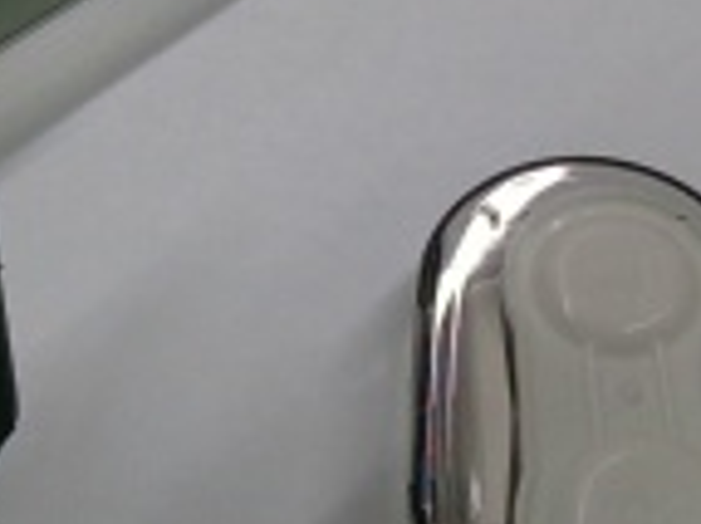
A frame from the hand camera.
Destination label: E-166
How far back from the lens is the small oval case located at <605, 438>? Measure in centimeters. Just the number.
11.2
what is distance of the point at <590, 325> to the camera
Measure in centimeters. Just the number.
12.0
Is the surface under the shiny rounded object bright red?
No, it's a pale grey or white.
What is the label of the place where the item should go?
E-166
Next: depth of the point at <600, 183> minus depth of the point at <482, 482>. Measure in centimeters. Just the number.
2.1
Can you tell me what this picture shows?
A shiny, rounded object with a dark outer edge lies on a plain pale surface, with a pale band crossing the top left corner and a bit of something dark at the left edge.
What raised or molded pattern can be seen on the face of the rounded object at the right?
It has round, ring-like outlines, with a pair of faint straight lines running between them.
